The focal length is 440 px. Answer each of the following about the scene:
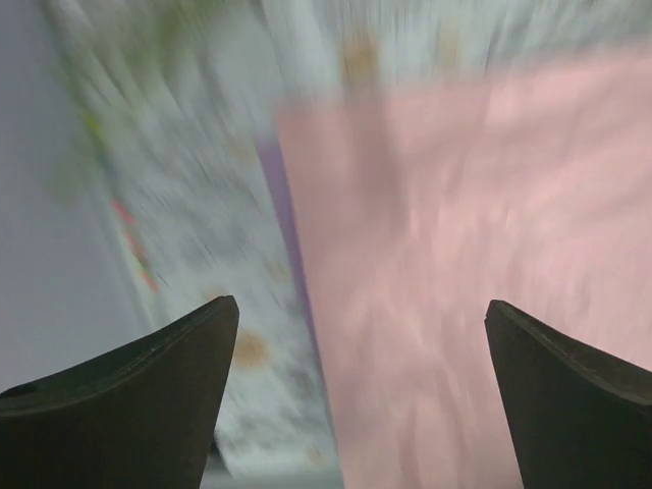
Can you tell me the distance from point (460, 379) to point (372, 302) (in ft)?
0.267

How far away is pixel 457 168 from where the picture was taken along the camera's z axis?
24.1 cm

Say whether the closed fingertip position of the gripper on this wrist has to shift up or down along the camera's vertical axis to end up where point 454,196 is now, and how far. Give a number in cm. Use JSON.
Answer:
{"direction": "up", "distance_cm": 4.8}

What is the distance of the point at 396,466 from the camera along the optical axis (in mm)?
317

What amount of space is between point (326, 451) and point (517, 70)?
28.3 centimetres

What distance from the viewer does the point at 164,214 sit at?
0.926ft

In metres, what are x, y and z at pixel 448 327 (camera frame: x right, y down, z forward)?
(0.079, 0.053, 0.273)

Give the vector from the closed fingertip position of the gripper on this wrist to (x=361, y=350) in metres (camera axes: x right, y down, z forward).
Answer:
(0.011, 0.050, 0.141)

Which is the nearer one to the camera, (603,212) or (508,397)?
(508,397)

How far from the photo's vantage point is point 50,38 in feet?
0.854

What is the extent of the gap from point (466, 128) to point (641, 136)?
3.68 inches

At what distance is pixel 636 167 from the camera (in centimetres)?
22.3

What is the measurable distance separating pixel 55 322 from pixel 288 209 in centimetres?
16.0

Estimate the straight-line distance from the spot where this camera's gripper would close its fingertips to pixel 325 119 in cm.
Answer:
13.3

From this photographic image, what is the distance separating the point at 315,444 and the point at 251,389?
0.064 m

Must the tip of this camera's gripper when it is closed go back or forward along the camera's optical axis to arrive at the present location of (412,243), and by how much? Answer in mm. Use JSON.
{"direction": "forward", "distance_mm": 111}

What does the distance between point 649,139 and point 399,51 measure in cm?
14.2

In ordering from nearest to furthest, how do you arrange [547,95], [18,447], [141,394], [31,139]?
[18,447] → [141,394] → [547,95] → [31,139]

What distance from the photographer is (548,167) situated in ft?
0.759

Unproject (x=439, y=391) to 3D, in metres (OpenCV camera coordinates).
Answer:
(0.077, 0.100, 0.290)

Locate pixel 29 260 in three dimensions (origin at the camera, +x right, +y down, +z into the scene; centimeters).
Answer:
(-17.3, 0.9, 27.3)

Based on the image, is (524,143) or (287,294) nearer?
(524,143)

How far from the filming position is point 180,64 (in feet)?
0.820

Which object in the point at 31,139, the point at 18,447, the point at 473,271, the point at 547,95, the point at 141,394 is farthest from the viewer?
the point at 31,139

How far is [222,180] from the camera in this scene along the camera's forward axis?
268 mm

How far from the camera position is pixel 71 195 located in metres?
0.293

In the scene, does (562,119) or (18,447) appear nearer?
(18,447)
